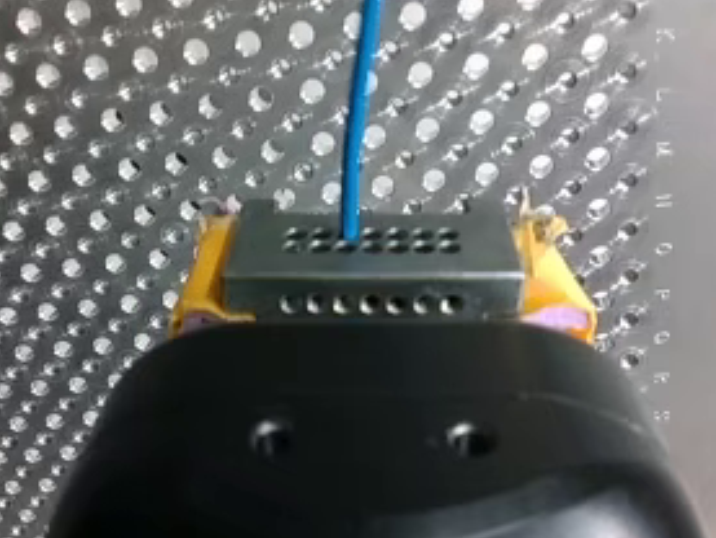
* **the connector at [370, 241] depth value:** 11.8 cm
* **further back: point [404, 221] or point [652, 306]:** point [652, 306]
* **camera range to point [257, 187]:** 30.9 cm
* **depth of point [311, 259]:** 11.4 cm
